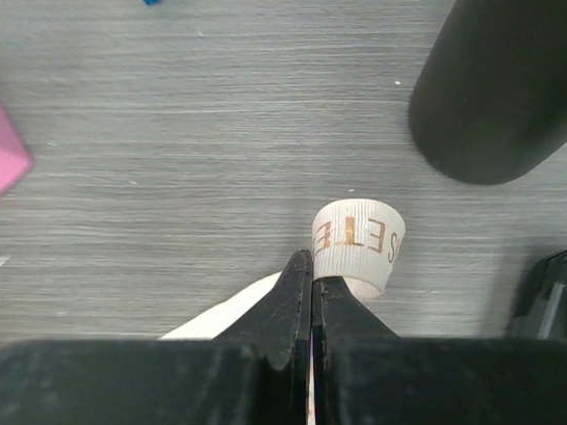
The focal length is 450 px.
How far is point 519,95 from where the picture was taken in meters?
0.19

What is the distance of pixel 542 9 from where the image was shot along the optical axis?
0.15 metres

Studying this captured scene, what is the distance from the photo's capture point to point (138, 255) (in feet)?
1.05

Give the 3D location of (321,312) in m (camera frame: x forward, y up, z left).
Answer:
(0.094, -0.021, -0.008)

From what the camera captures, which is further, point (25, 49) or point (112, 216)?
point (25, 49)

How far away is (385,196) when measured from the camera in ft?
1.01

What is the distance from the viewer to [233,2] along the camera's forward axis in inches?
13.82

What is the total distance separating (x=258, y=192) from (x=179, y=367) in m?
0.29

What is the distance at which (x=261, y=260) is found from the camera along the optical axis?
31.1cm

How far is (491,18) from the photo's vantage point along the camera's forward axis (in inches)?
6.97

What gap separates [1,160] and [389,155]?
26.7 cm

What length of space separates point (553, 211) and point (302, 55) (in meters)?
0.21

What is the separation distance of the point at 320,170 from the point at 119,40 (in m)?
0.19

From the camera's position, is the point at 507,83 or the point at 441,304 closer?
the point at 507,83

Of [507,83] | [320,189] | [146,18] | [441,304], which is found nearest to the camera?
[507,83]

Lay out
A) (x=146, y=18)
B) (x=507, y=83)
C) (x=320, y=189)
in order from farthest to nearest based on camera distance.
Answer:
(x=146, y=18) > (x=320, y=189) > (x=507, y=83)

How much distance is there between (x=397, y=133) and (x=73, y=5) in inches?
10.69

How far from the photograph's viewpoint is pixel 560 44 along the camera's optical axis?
158 millimetres

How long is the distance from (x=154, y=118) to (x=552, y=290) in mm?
287

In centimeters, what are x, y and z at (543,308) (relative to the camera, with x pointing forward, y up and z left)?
(23.9, -5.4, -14.6)

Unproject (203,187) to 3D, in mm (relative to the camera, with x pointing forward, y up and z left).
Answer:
(325, 18, 56)

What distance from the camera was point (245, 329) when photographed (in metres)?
0.09

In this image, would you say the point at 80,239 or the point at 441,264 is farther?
the point at 80,239
